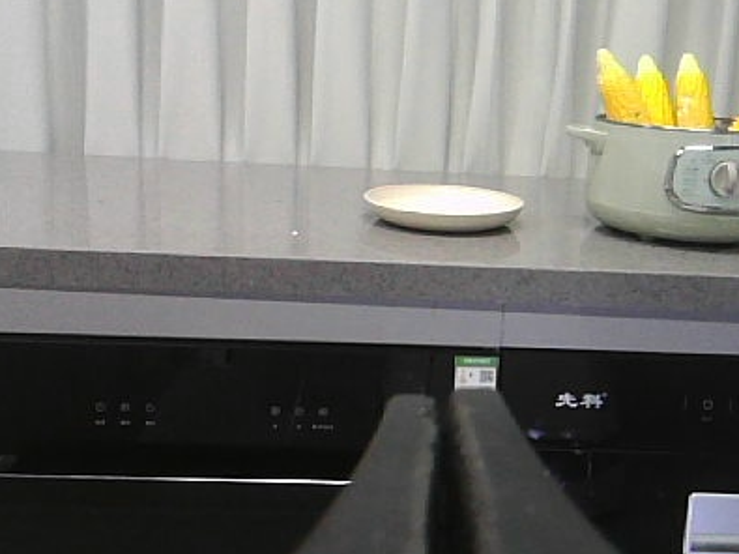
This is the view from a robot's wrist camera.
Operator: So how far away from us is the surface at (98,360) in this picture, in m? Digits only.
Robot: 0.950
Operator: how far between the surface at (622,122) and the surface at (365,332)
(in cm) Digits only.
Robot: 38.5
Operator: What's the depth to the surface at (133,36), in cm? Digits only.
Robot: 149.4
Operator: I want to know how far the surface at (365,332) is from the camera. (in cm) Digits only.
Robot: 94.1
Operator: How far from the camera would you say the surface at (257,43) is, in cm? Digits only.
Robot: 147.9
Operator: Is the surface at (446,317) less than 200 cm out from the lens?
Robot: Yes
